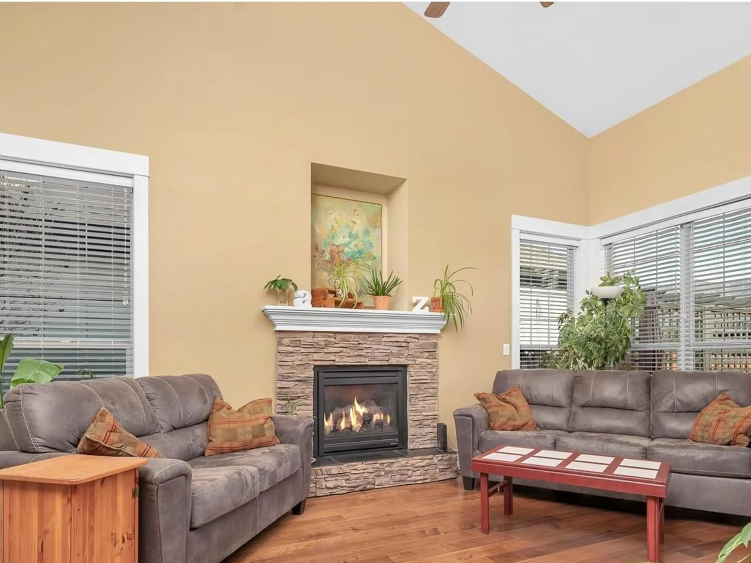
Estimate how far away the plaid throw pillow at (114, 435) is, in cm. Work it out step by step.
Edges: (77, 452), (160, 453)
True span: about 36.5 cm
Apparent span = sqrt((160 - 77)^2 + (453 - 452)^2) = 83 px
Focal length: about 520 px
Depth = focal length * true span / apparent span = 520 * 36.5 / 83 = 228.7 cm
